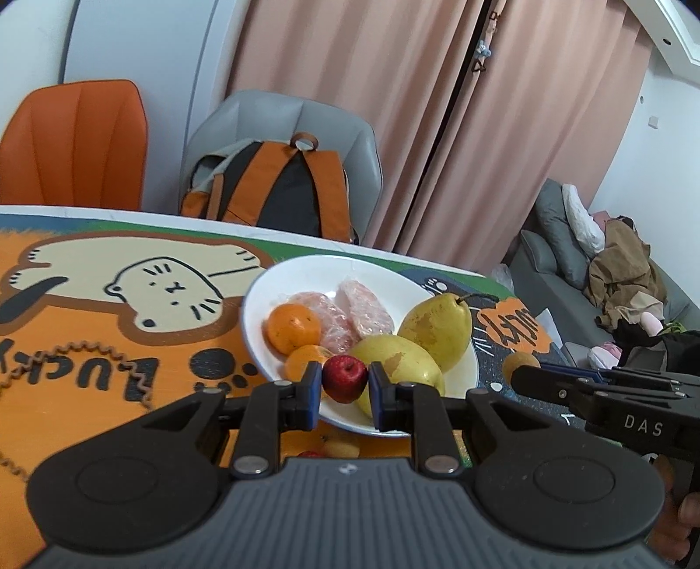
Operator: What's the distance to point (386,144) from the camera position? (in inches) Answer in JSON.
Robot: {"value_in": 56.4}
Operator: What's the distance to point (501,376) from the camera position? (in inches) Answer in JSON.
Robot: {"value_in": 13.0}
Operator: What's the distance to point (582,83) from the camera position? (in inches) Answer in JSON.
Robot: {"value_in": 49.7}
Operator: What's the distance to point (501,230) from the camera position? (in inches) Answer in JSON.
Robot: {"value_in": 73.1}
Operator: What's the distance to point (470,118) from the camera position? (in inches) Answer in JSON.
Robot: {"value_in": 53.0}
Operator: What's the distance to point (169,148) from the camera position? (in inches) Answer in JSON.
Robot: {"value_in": 31.8}
